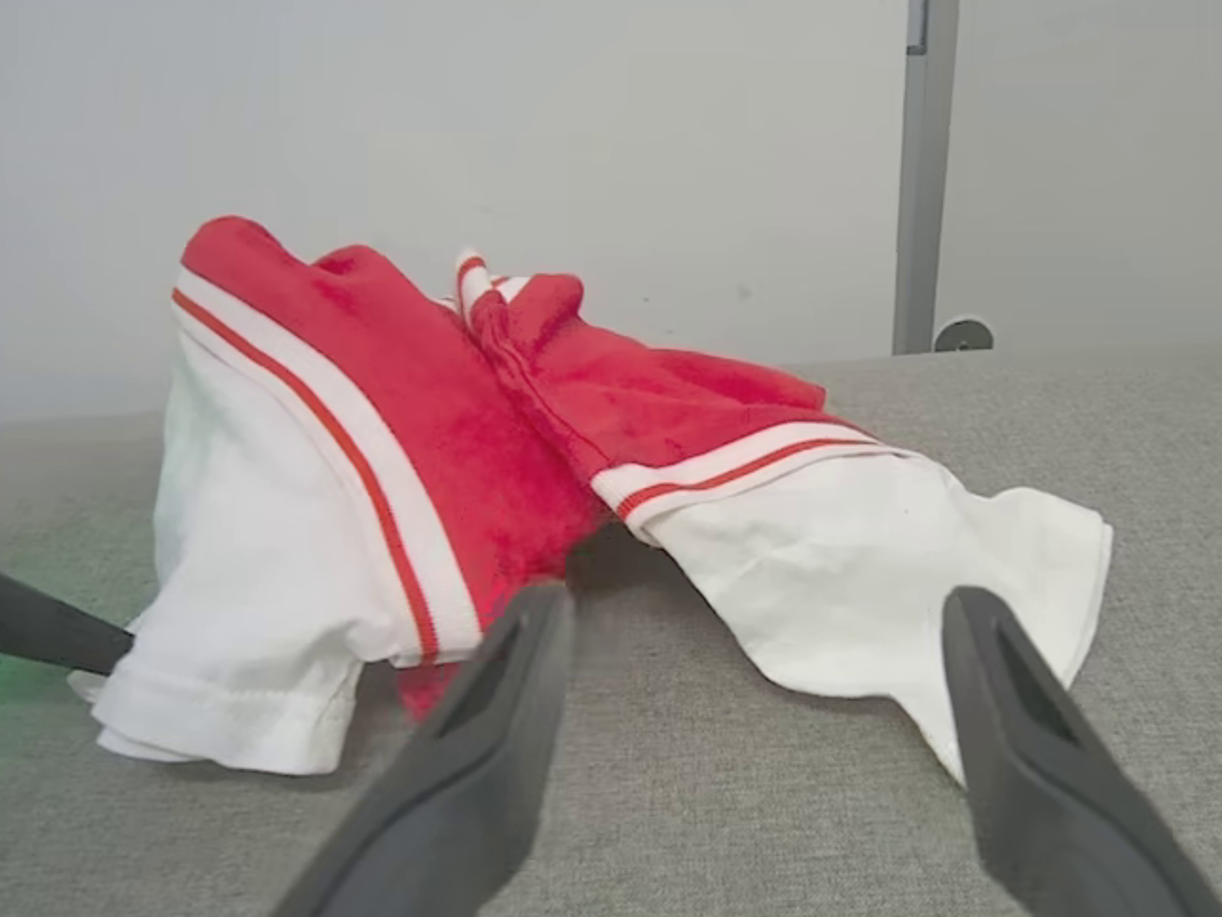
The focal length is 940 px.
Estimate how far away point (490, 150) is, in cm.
56.2
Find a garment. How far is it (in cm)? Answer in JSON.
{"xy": [372, 500], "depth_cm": 24.3}
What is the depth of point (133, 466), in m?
0.376
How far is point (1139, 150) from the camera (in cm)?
60.3
